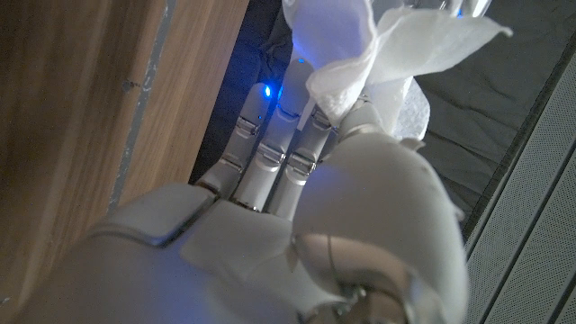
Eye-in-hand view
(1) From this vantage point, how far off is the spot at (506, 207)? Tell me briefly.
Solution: From the lens, the spot at (506, 207) is about 996 millimeters away.
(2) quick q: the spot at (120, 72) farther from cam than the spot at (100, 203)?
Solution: No
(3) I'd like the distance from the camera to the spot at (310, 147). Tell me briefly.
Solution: The estimated depth of the spot at (310, 147) from the camera is 115 millimeters.
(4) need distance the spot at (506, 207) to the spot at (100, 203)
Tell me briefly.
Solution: Measured point to point, the spot at (506, 207) and the spot at (100, 203) are 1510 millimeters apart.
